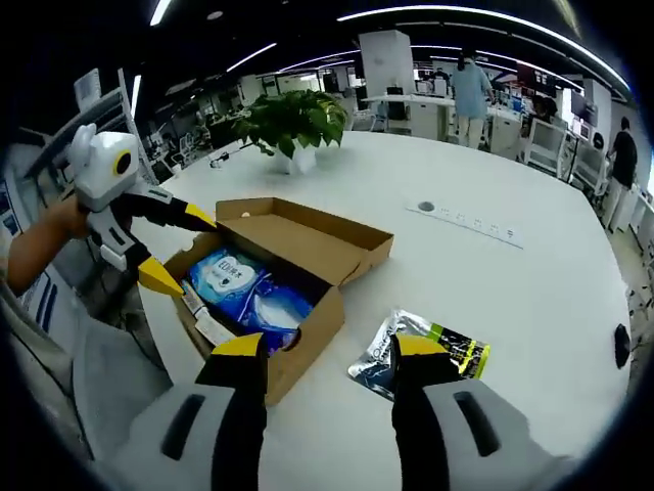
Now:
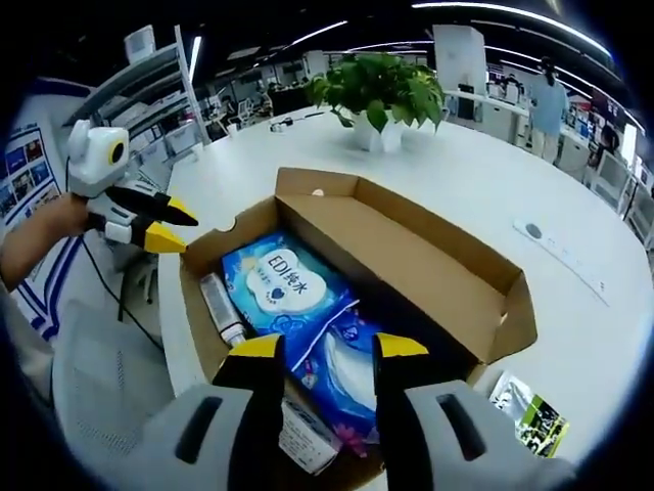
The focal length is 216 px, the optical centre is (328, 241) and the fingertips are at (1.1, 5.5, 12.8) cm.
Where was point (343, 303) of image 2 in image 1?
[261, 276]
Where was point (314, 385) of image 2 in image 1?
[248, 323]
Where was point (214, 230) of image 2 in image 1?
[180, 251]
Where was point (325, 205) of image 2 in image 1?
[251, 222]
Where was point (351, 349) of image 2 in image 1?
[268, 298]
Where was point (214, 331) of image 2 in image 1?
[190, 315]
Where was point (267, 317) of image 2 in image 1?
[220, 297]
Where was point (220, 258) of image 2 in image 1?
[187, 269]
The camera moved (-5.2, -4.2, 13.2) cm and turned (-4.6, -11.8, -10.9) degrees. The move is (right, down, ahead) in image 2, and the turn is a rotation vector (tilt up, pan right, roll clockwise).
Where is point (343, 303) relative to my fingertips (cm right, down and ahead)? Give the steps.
Same point in image 1: (261, 276)
Lens distortion: small
With the camera's turn undone = (261, 276) rotated by (4.6, 11.8, 10.9) degrees = (304, 249)
Disparity in y = 249 − 303 = -54 px
Pixels from centre = 249 − 241 = 8 px
Depth = (focal length × move down − pixels from centre × move ahead) / disparity = (216 × (-4.2) − 8 × 13.2) / (-54) = (-907.2 − 105.6) / (-54) = -1012.8 / (-54) = 18.8 cm
Right of the camera ≈ 1.4 cm
Down from the camera ≈ 5.6 cm
From the fingertips = (right, down, depth) − fingertips = (1.4, 5.6, 18.8) − (1.1, 5.5, 12.8) = (0.3, 0.1, 6.0) cm
Between the fingers? no
